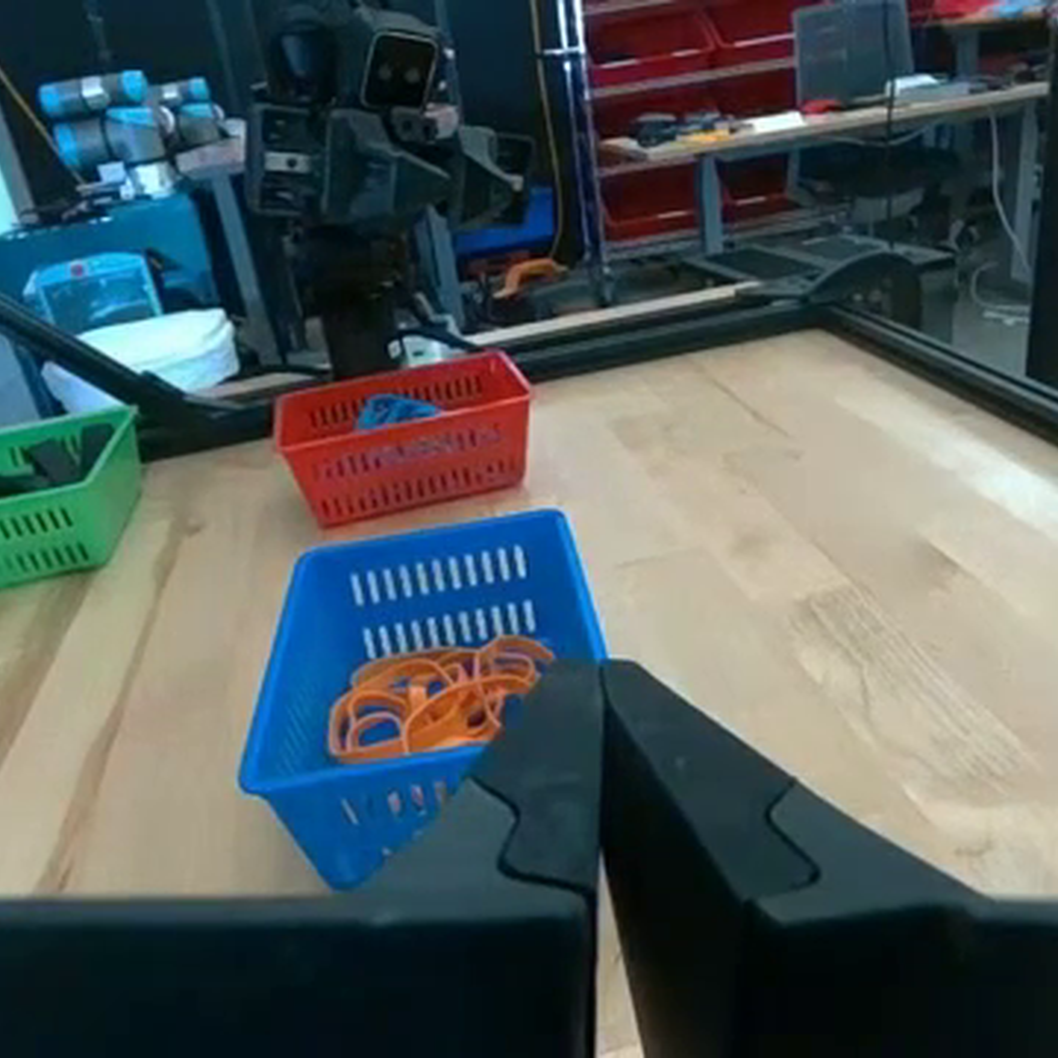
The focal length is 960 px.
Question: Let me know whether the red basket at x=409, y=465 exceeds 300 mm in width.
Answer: nope

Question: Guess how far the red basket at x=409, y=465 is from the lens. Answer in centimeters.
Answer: 55.1 cm

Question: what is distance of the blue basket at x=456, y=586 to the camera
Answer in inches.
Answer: 16.1 in

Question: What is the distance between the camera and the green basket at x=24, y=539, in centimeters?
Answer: 54.7 cm

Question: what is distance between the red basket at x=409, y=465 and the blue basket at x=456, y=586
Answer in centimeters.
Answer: 15.9 cm

